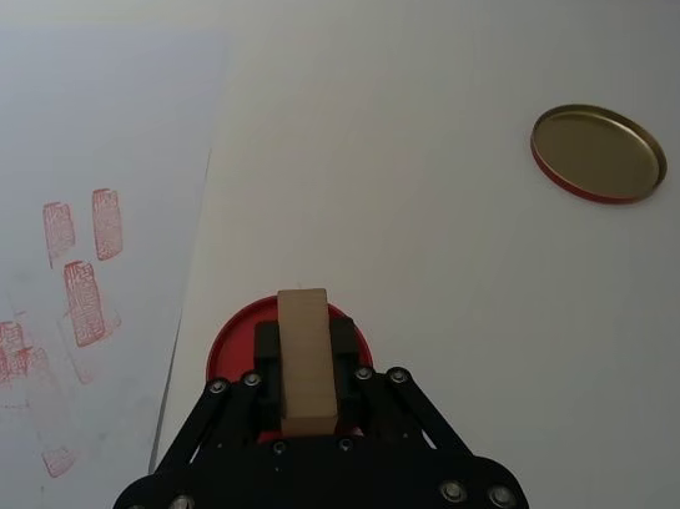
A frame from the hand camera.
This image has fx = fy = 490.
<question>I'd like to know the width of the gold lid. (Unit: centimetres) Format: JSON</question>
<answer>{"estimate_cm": 6.5}</answer>
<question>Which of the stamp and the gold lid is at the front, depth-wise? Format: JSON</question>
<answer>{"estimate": "stamp"}</answer>
